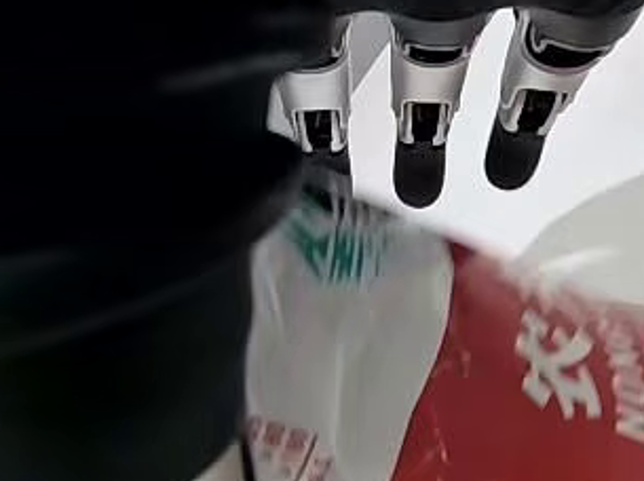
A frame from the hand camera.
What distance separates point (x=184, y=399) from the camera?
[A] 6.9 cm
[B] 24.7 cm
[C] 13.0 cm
A
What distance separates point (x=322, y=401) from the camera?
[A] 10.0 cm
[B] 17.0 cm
A
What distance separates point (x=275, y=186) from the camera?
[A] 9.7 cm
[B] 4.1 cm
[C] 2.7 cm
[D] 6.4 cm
D
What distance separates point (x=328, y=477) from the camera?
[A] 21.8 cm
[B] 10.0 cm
B
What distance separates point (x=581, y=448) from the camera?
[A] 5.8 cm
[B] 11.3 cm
B
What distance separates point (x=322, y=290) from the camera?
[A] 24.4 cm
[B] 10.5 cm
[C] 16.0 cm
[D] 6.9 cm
B
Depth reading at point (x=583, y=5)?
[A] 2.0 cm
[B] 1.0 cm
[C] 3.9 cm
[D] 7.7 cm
D
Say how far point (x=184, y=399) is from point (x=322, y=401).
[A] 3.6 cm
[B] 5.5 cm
A
